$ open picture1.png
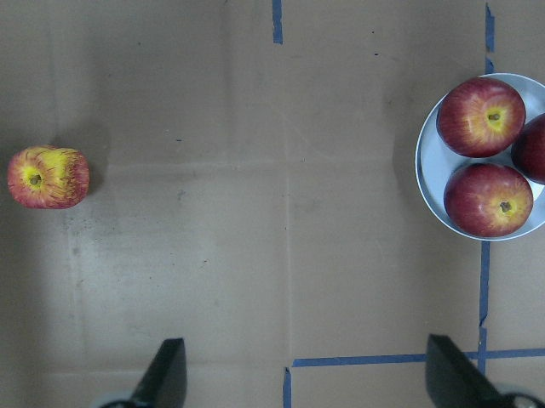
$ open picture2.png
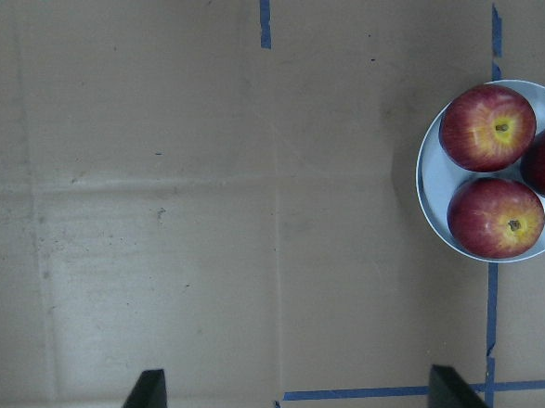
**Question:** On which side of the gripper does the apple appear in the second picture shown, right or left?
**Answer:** Right

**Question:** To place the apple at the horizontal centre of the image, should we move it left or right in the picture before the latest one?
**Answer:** Right

